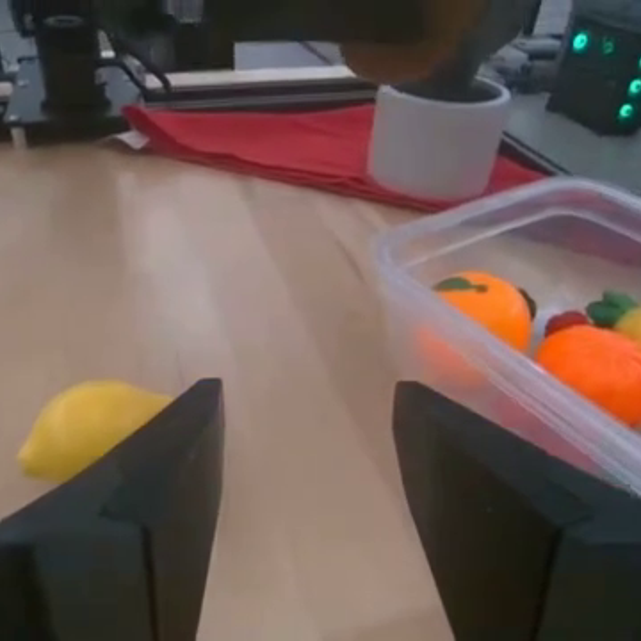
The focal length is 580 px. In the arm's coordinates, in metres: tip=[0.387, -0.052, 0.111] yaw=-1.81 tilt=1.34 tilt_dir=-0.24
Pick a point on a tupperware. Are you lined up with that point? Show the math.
Tupperware: pixel (567, 234)
Going straight down, the gripper lands: below the image
Offset right in the image ≈ 0.171 m
Offset up in the image ≈ 0.229 m
Image right, in the arm's axes = (cos(yaw), sin(yaw)) = (cos(-1.81), sin(-1.81)) = (-0.237, -0.972)
Image up, in the arm's axes = (-sin(yaw), cos(yaw)) = (0.972, -0.237)
Move = offset right × image right + offset up × image up = 0.171 × (-0.237, -0.972) + 0.229 × (0.972, -0.237) = (0.182, -0.220) m
Goal = tip + move = (0.387, -0.052) + (0.182, -0.220) = (0.569, -0.272) m
Length of the move = √(0.182² + (-0.220)²) = 0.286 m
Lined up (within 0.02 m)? 0.286 ≥ 0.02, so no
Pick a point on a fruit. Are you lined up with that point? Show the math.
Fruit: pixel (599, 362)
Going straight down, the gripper lands: below the image
Offset right in the image ≈ 0.136 m
Offset up in the image ≈ 0.115 m
Image right, in the arm's axes = (cos(yaw), sin(yaw)) = (cos(-1.81), sin(-1.81)) = (-0.237, -0.972)
Image up, in the arm's axes = (-sin(yaw), cos(yaw)) = (0.972, -0.237)
Move = offset right × image right + offset up × image up = 0.136 × (-0.237, -0.972) + 0.115 × (0.972, -0.237) = (0.080, -0.159) m
Goal = tip + move = (0.387, -0.052) + (0.080, -0.159) = (0.467, -0.211) m
Length of the move = √(0.080² + (-0.159)²) = 0.178 m
Lined up (within 0.02 m)? 0.178 ≥ 0.02, so no
